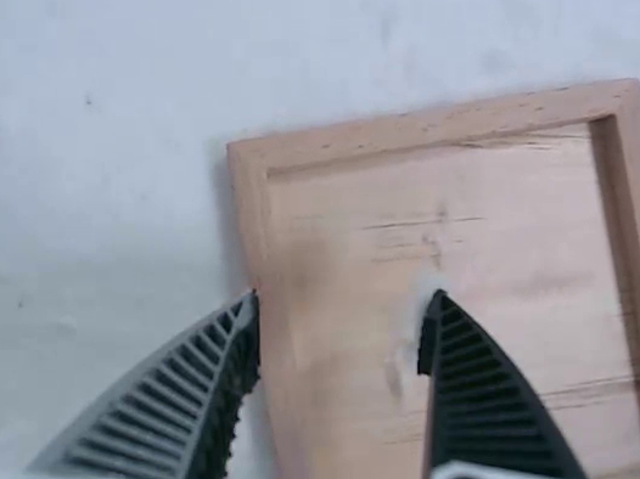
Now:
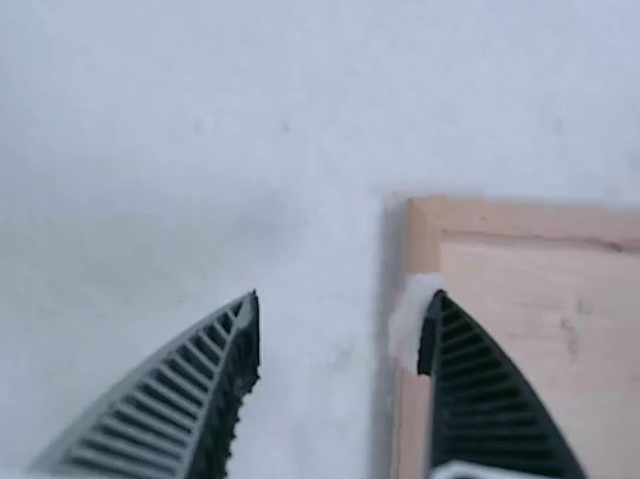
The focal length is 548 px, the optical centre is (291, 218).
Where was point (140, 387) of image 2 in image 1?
on the gripper
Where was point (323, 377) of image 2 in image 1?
hidden
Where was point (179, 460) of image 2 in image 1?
on the gripper
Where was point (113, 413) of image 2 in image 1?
on the gripper
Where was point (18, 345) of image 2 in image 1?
out of view
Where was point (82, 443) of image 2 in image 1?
on the gripper
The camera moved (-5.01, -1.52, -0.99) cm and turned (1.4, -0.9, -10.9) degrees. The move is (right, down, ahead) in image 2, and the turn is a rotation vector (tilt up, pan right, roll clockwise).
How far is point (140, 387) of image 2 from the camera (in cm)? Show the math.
In image 1: it moves with the camera, so can't triangulate
Depth by eye: about 9.7 cm
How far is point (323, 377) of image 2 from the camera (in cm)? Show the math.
In image 1: hidden, so can't triangulate
Depth by eye: about 17.5 cm
